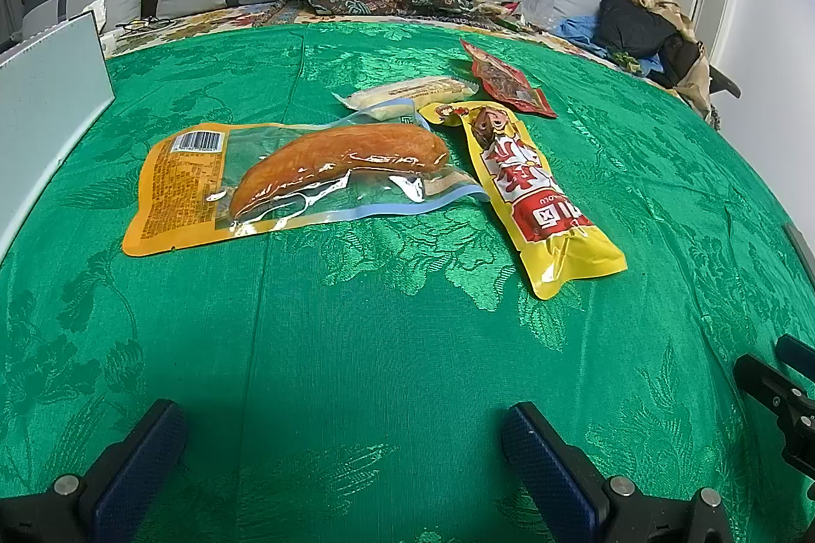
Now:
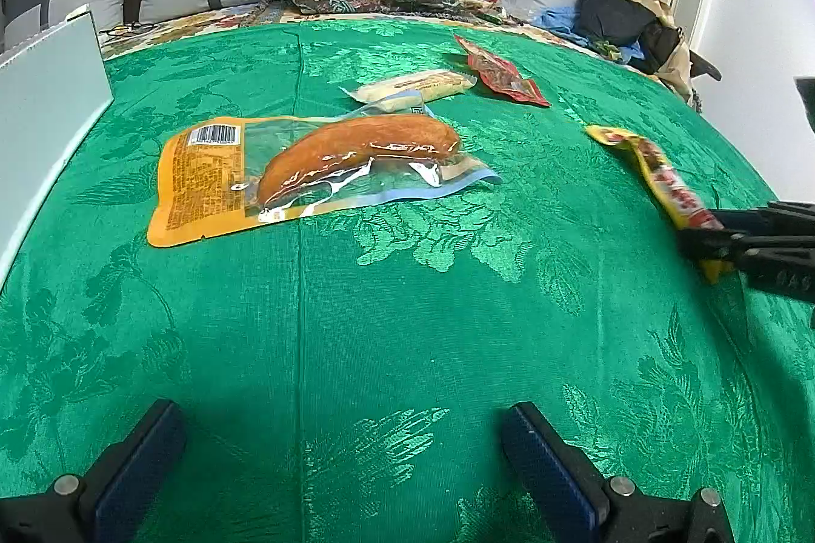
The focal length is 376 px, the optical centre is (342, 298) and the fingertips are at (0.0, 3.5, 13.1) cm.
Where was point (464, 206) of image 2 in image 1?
[445, 224]
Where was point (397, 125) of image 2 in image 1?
[381, 136]
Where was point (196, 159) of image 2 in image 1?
[175, 167]
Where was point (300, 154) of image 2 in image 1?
[276, 164]
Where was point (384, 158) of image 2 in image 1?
[364, 170]
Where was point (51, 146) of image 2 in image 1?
[46, 146]
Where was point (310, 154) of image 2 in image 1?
[286, 165]
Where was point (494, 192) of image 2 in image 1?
[481, 209]
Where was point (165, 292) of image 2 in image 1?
[132, 302]
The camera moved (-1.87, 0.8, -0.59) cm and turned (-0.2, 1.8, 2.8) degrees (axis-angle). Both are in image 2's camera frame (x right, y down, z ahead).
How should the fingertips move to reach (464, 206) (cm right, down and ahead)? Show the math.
Same point in image 1: (445, 224)
Lens distortion: too large to triangulate
Depth by eye ≈ 17.1 cm
Right of the camera ≈ 5.9 cm
Down from the camera ≈ -4.4 cm
From the fingertips = (right, down, depth) − fingertips = (5.9, -4.4, 17.1) − (0.0, 3.5, 13.1) = (5.9, -7.9, 4.0) cm
Between the fingers? no
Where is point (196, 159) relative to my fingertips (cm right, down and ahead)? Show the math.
Same point in image 1: (175, 167)
Lens distortion: too large to triangulate
Depth by eye ≈ 17.6 cm
Right of the camera ≈ -7.7 cm
Down from the camera ≈ -7.2 cm
From the fingertips = (right, down, depth) − fingertips = (-7.7, -7.2, 17.6) − (0.0, 3.5, 13.1) = (-7.7, -10.7, 4.5) cm
Between the fingers? no
